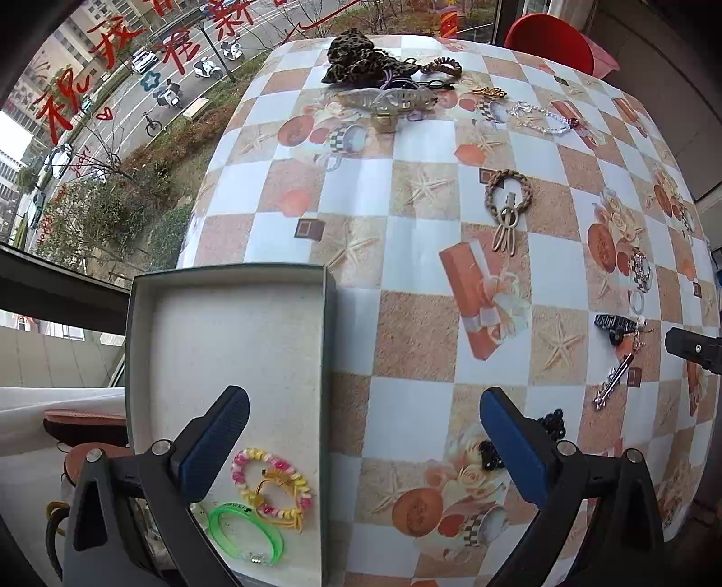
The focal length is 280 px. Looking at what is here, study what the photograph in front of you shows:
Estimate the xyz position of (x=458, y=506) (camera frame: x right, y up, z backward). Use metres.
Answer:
(0.080, -0.167, -0.182)

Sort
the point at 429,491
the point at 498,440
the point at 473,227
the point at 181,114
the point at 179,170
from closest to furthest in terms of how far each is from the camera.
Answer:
1. the point at 498,440
2. the point at 429,491
3. the point at 473,227
4. the point at 179,170
5. the point at 181,114

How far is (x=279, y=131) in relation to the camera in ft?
0.879

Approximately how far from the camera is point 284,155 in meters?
0.259

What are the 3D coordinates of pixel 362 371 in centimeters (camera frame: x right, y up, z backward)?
(-0.1, -4.9, -21.3)

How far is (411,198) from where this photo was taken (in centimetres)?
23.5

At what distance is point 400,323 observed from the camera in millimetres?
217

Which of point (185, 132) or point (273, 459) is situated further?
point (185, 132)

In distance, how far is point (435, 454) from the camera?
194 millimetres

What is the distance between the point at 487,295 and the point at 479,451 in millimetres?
128

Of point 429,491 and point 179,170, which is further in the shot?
point 179,170

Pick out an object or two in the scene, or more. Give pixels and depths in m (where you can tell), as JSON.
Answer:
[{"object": "bright green plastic bangle", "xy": [246, 532]}, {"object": "desk", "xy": [406, 252], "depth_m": 0.226}, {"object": "pink-and-yellow beaded bracelet", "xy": [270, 483]}]

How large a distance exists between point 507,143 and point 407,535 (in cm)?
40.0

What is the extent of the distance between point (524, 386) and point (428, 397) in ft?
0.268

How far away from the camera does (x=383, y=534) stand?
18.4cm

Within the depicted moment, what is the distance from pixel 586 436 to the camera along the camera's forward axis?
0.175 meters

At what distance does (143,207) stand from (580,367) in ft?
7.327

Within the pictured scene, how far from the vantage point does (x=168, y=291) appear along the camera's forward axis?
0.797ft
